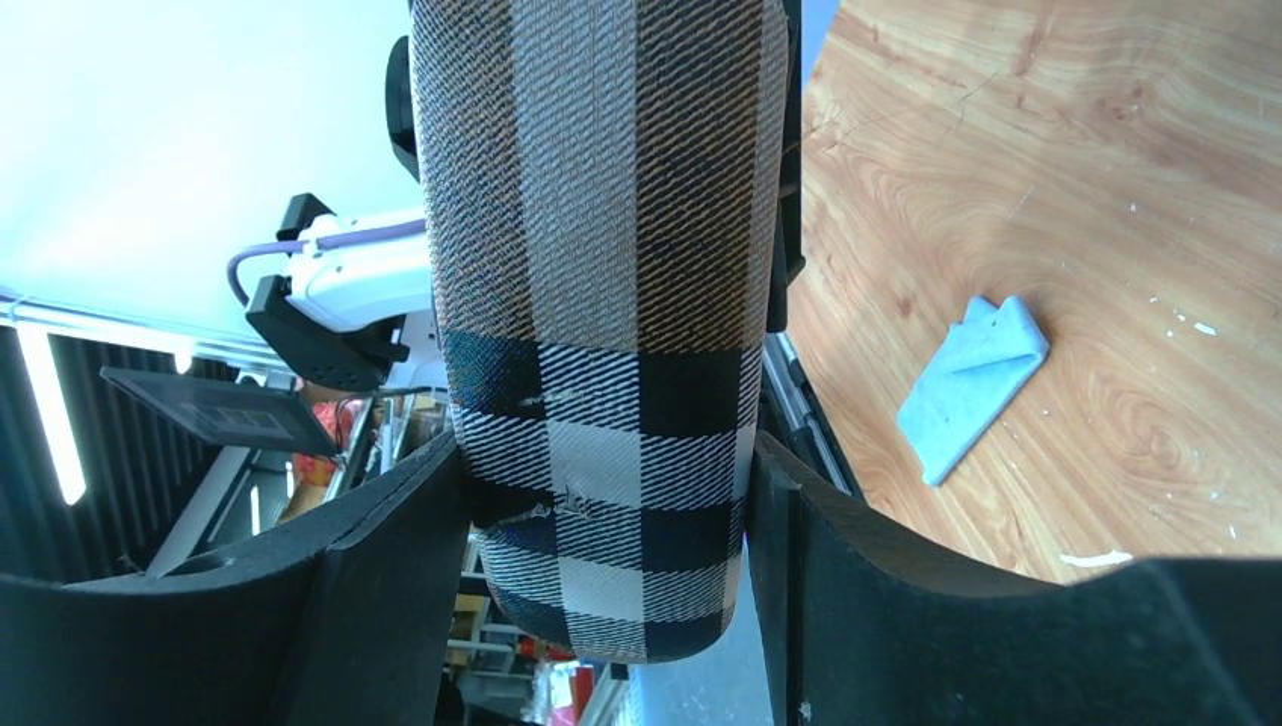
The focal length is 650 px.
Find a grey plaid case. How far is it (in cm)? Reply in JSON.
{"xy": [599, 106], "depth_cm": 9.4}
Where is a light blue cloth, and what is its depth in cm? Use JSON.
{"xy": [995, 348], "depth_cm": 35.1}
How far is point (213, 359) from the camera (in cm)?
92.1
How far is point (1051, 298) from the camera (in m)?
0.333
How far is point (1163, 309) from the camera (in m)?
0.275
